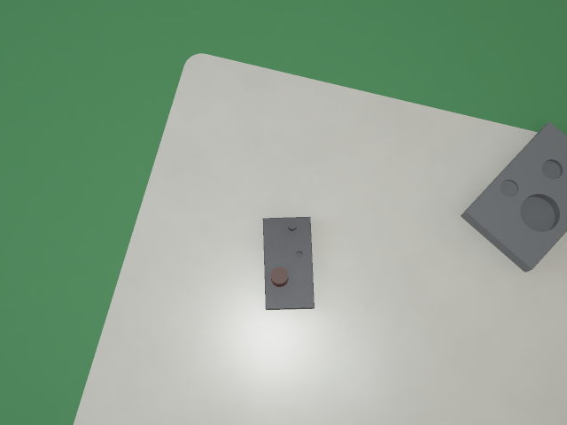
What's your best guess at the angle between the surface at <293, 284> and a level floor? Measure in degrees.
0°
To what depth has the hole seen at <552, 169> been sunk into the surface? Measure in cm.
0.6 centimeters
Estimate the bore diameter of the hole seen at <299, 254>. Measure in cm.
0.6 centimeters
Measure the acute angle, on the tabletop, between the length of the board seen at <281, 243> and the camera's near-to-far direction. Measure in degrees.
4°
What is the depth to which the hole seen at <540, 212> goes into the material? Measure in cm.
1.2 centimeters
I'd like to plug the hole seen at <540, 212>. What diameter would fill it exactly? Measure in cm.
3.5 centimeters
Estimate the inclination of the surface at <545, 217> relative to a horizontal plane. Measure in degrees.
0°
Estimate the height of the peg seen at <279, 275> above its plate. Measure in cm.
2.6 centimeters
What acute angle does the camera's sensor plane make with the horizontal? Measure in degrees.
12°
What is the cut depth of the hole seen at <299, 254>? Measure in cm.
0.5 centimeters
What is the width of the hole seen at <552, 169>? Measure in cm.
1.9 centimeters
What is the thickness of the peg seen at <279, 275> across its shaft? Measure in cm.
1.5 centimeters
